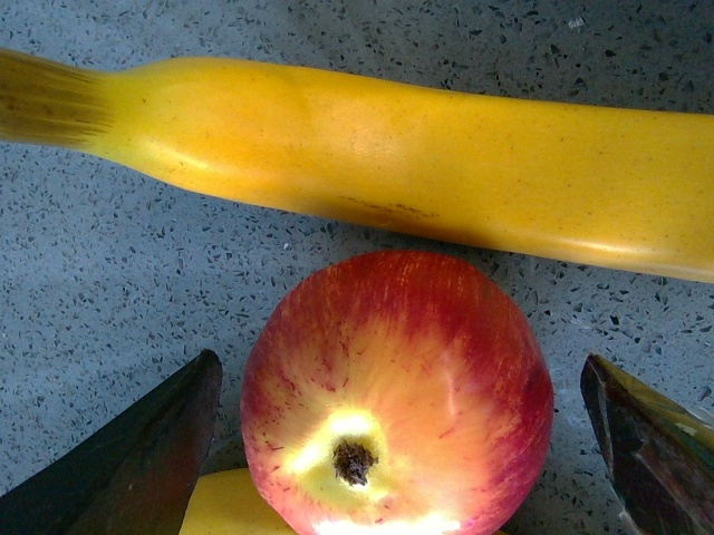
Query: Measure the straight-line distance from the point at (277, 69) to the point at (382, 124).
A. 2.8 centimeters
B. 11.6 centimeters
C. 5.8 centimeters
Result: A. 2.8 centimeters
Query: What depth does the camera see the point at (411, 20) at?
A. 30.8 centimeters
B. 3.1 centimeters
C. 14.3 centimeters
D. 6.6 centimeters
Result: C. 14.3 centimeters
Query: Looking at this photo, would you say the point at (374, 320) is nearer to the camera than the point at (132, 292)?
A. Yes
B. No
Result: A. Yes
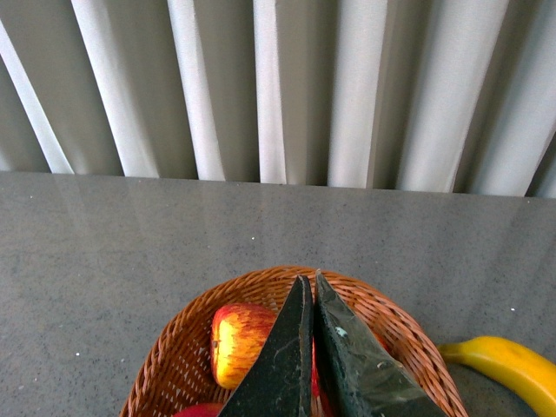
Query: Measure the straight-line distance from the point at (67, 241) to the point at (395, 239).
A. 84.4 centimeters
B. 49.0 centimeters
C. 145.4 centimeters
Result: B. 49.0 centimeters
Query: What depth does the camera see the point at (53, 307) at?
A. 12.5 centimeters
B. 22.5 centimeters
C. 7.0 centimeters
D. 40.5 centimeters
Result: D. 40.5 centimeters
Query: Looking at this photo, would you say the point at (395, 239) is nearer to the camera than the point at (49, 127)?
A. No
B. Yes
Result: B. Yes
